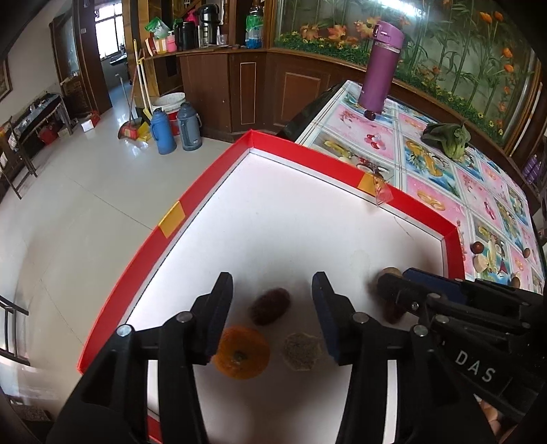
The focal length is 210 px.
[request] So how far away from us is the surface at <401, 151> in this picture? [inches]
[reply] ~11.7 in
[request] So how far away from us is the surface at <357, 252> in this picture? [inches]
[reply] ~6.6 in
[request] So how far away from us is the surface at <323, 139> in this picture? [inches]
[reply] ~10.4 in
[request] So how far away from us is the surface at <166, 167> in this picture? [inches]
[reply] ~51.7 in
